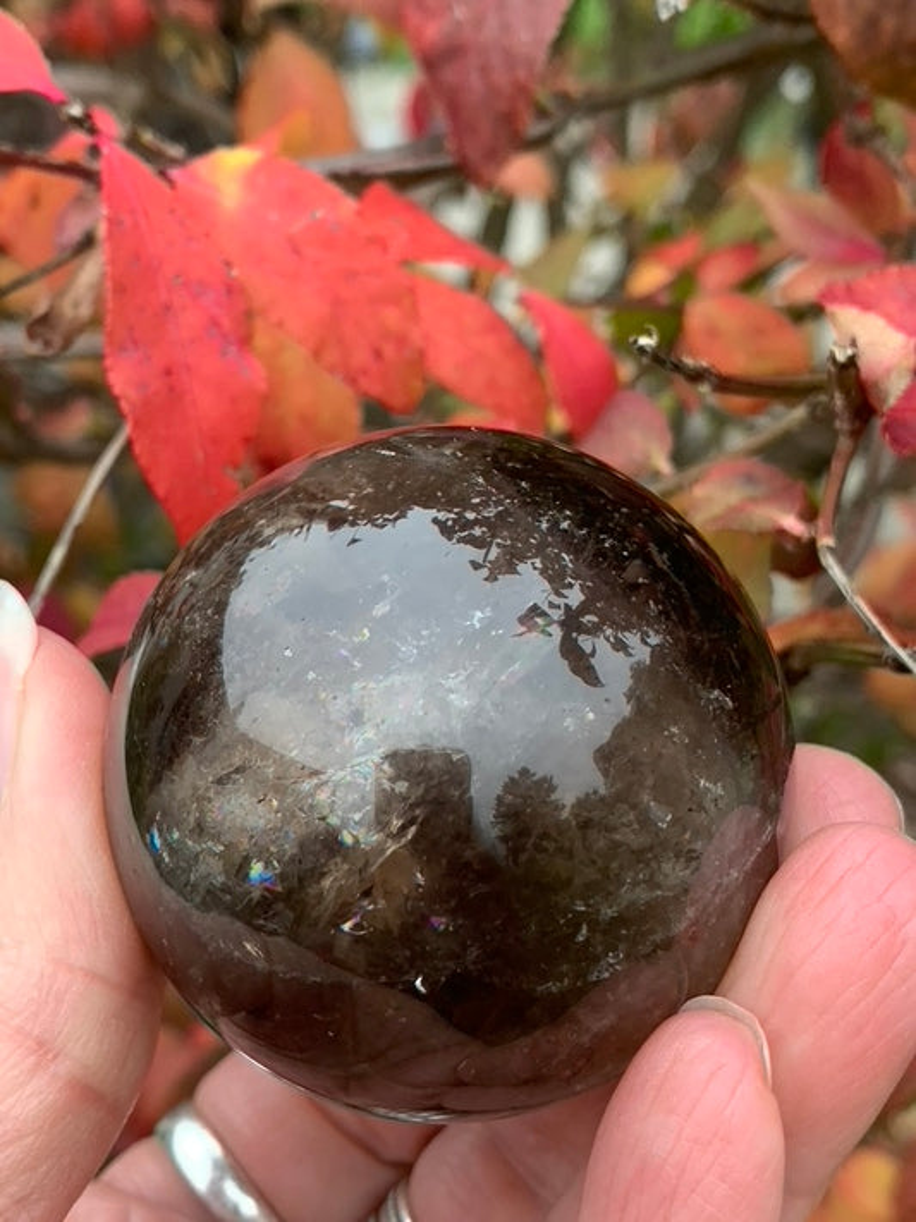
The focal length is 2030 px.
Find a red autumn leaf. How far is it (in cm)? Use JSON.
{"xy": [174, 344], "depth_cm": 20.5}
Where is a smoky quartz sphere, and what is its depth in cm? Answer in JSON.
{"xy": [447, 774], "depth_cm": 17.5}
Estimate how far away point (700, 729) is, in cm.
18.2
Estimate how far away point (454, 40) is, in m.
0.226
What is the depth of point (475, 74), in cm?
22.6
